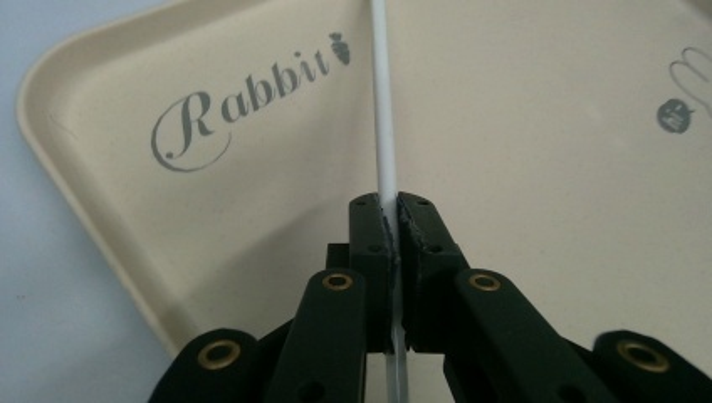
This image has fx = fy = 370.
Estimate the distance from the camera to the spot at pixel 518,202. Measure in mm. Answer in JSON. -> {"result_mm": 164}
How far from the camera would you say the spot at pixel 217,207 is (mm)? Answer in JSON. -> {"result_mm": 137}
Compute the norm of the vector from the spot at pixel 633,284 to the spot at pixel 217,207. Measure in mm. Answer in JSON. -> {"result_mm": 180}
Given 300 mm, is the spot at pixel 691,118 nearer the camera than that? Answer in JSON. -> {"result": true}
